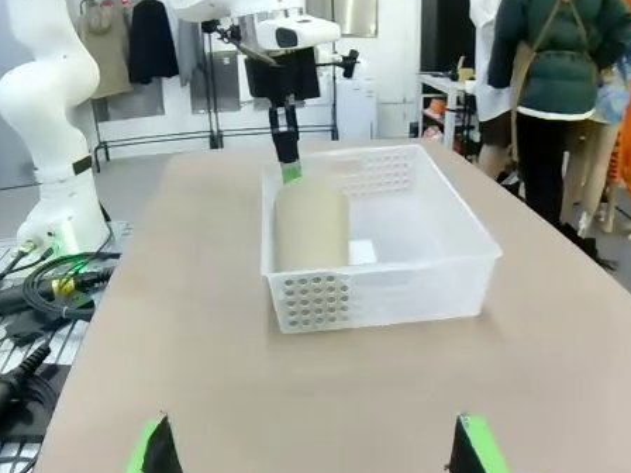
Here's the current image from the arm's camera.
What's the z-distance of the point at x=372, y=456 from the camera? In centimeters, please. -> Its depth is about 32.9 centimeters.
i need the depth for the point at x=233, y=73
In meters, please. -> It's roughly 3.797 meters from the lens.
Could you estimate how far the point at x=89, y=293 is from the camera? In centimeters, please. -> The depth is 80.7 centimeters.
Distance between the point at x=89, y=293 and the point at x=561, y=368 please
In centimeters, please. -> That's roughly 72.4 centimeters.
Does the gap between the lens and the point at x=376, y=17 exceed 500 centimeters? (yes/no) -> No
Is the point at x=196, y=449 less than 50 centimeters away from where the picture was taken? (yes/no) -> Yes
